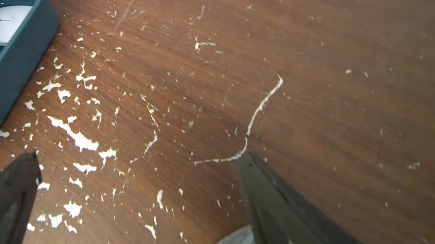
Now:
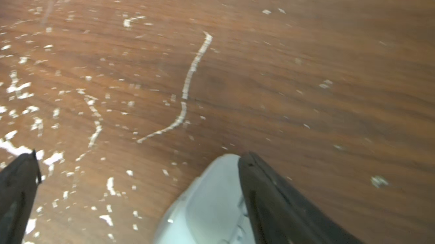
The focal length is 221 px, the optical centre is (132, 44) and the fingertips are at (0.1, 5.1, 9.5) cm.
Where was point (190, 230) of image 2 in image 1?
out of view
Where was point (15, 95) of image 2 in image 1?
[81, 84]
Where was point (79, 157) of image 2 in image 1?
[132, 160]
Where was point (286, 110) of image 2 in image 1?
[362, 180]
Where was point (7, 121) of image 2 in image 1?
[70, 105]
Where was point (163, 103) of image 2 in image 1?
[224, 132]
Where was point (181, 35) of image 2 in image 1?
[252, 71]
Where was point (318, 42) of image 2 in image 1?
[407, 118]
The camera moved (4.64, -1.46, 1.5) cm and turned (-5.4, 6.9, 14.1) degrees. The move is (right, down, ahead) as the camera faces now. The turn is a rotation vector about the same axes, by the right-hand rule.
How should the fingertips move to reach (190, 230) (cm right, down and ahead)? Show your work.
Same point in image 1: out of view, so can't triangulate
Estimated depth ≈ 14.7 cm
Right of the camera ≈ 3.9 cm
Down from the camera ≈ 11.6 cm
From the fingertips = (right, down, depth) - fingertips = (3.9, 11.6, 14.7) - (0.1, 5.1, 9.5) = (3.8, 6.5, 5.2) cm
Would closing now pinch that exact spot? no
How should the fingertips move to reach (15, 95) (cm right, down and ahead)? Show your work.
Same point in image 1: (81, 84)
Lens distortion: small
Without the rotation = (81, 84) rotated by (5.4, -6.9, -14.1) degrees = (62, 79)
Disparity in x = 62 - 15 = 47 px
Pixels from centre = 62 - 132 = -70 px
Depth = (focal length × move right - pixels from centre × move ahead) / disparity = (221 × 4.64 - (-70) × 1.5) / 47 = (1025.44 - (-105)) / 47 = 1130.44 / 47 = 24.1 cm
Right of the camera ≈ -12.8 cm
Down from the camera ≈ 5.3 cm
From the fingertips = (right, down, depth) - fingertips = (-12.8, 5.3, 24.1) - (0.1, 5.1, 9.5) = (-12.9, 0.2, 14.6) cm
Would closing now pinch that exact spot? no
